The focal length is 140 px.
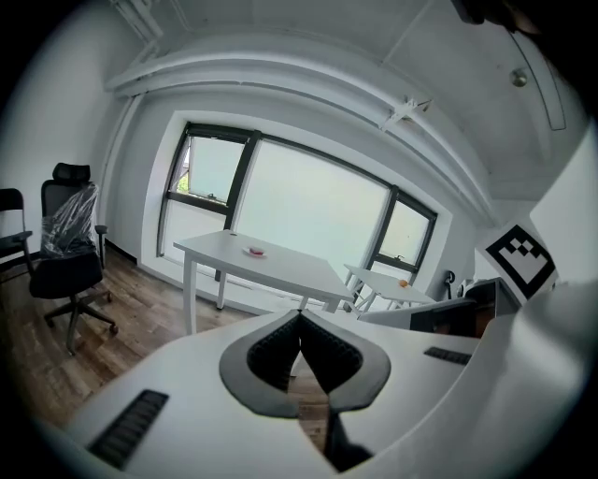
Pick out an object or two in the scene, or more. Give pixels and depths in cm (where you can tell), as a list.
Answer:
- white tabletop [280, 266]: 74.5 cm
- white table [300, 271]: 75.0 cm
- wooden floor [55, 373]
- small plate [254, 250]: 80.7 cm
- window [309, 201]

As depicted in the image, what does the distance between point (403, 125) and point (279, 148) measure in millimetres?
1207

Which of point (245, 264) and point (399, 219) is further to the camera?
point (399, 219)

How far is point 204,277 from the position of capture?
4.698 feet

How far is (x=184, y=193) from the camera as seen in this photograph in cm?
154.0

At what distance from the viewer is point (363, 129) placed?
42.16 inches

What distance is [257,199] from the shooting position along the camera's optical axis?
4.769ft

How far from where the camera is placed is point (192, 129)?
3.866 ft

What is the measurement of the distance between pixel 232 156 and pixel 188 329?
1.72 meters

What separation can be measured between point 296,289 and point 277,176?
123.8cm

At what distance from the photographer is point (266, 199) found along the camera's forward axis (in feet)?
4.79

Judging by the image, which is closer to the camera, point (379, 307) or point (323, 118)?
point (323, 118)

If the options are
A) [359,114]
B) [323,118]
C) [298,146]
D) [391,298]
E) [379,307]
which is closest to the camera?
[391,298]

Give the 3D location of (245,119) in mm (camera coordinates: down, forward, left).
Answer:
(-1142, 1049, 500)

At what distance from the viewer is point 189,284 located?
0.61 metres

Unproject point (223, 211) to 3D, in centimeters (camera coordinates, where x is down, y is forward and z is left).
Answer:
(-29.4, 136.9, 78.1)

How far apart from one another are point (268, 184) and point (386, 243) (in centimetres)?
161.2

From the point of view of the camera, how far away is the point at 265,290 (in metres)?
1.63
